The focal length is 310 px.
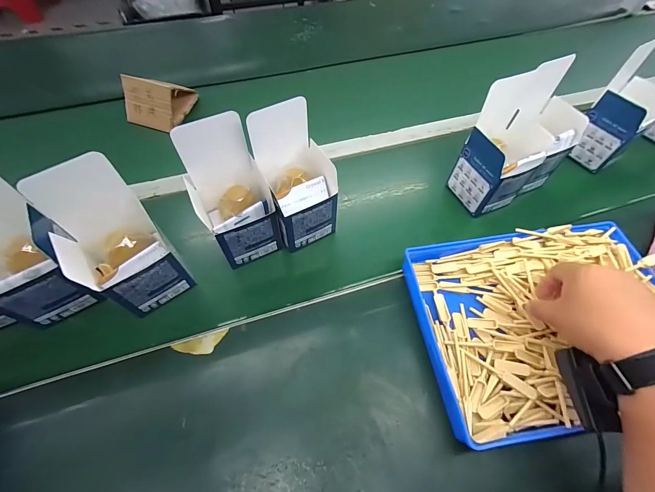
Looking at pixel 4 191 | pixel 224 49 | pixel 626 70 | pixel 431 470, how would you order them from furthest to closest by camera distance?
pixel 224 49 > pixel 626 70 > pixel 4 191 > pixel 431 470

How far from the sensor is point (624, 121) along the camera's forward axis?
1.616ft

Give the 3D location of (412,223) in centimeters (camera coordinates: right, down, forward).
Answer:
(15.2, -4.0, 55.2)

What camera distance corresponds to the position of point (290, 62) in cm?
76.7

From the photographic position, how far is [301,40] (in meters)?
0.787

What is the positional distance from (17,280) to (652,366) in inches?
23.21

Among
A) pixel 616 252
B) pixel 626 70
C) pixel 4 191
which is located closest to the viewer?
pixel 4 191

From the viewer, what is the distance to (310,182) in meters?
0.420

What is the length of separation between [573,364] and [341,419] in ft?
0.791

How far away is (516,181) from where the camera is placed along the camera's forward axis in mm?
454

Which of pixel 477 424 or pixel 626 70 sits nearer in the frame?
pixel 477 424

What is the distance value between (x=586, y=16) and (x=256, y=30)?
36.86 inches

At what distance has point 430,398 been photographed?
1.184 ft

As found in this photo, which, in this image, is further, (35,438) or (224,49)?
(224,49)

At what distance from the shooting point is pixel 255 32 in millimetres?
802

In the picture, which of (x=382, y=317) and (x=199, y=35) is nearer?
(x=382, y=317)

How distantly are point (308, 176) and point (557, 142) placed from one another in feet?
1.243

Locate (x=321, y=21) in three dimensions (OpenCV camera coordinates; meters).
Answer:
(-0.015, -0.604, 0.825)

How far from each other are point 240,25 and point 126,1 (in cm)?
182.7

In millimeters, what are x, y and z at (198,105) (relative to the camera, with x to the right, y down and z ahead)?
(-277, -302, 660)

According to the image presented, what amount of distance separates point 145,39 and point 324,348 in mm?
946

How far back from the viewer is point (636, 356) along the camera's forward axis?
239 millimetres

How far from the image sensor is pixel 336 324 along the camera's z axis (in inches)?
15.81
